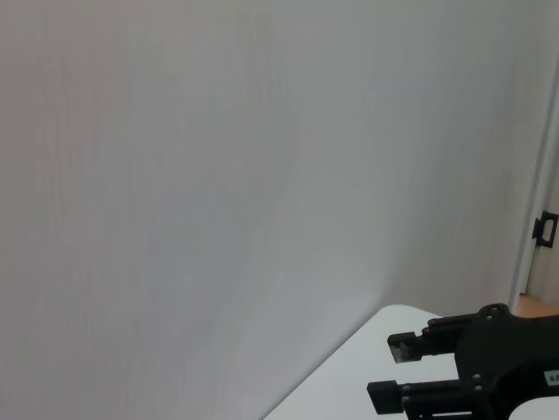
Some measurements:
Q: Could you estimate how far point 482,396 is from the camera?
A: Around 33.2 cm
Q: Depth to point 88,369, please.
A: Around 35.7 cm
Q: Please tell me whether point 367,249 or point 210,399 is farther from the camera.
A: Point 367,249
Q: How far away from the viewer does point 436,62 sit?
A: Around 67.4 cm
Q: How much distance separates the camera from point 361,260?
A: Around 63.4 cm
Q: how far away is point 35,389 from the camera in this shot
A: Around 32.9 cm
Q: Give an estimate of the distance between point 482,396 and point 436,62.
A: Around 43.0 cm
